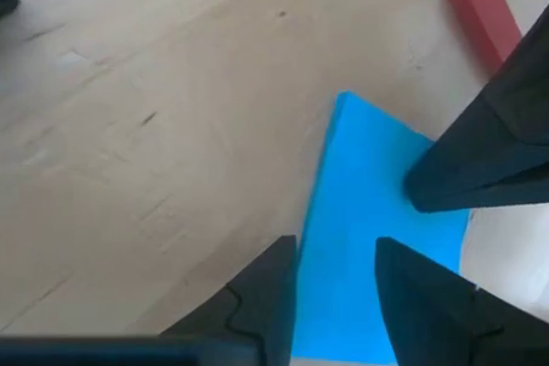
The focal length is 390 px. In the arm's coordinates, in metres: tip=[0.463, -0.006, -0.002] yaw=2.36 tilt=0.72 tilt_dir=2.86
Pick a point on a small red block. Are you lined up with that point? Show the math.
Small red block: at (480, 16)
Going straight down, the gripper lands at: (326, 255)
Offset right in the image ≈ 0.064 m
Offset up in the image ≈ 0.079 m
Image right, in the arm's axes = (cos(yaw), sin(yaw)) = (cos(2.36), sin(2.36)) = (-0.710, 0.704)
Image up, in the arm's axes = (-sin(yaw), cos(yaw)) = (-0.704, -0.710)
Move = offset right · image right + offset up · image up = 0.064 · (-0.710, 0.704) + 0.079 · (-0.704, -0.710) = (-0.101, -0.011) m
New position = tip + move = (0.463, -0.006) + (-0.101, -0.011) = (0.362, -0.017) m
Length of the move = √((-0.101)² + (-0.011)²) = 0.102 m
Lined up (within 0.02 m)? 0.102 ≥ 0.02, so no
